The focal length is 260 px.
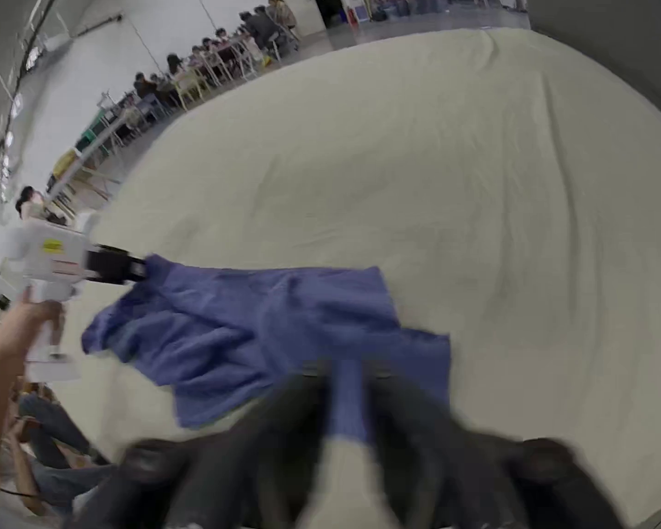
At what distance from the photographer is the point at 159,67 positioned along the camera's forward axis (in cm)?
525.6

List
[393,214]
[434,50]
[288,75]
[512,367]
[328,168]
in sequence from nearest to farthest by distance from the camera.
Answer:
[512,367], [393,214], [328,168], [434,50], [288,75]

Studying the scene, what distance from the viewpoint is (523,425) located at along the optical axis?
14.7 cm

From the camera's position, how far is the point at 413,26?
9.512 feet

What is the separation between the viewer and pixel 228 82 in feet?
13.298

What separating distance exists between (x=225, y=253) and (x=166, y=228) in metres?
0.240

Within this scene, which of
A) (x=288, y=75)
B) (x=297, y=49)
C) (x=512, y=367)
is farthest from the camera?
(x=297, y=49)

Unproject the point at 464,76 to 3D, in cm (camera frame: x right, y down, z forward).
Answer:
(30.0, -42.0, 43.2)

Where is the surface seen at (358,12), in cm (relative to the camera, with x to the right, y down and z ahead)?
(51.5, -550.6, 388.1)

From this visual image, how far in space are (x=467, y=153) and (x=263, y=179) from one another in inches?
13.37

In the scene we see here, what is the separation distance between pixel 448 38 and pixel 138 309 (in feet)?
3.876

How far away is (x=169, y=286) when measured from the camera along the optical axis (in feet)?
1.108

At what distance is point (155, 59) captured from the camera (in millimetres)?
5022

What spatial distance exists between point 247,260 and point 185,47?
27.753 feet

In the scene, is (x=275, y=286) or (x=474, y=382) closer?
(x=474, y=382)

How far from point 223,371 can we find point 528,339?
0.297 meters

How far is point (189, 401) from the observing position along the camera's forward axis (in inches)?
9.74

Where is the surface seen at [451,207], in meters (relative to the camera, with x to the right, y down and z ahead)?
(0.139, -0.064, 0.273)

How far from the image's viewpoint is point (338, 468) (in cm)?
17.7

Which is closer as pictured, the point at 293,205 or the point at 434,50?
the point at 293,205

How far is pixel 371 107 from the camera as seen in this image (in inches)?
18.08

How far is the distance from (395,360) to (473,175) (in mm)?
260

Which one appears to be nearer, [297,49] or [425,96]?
[425,96]
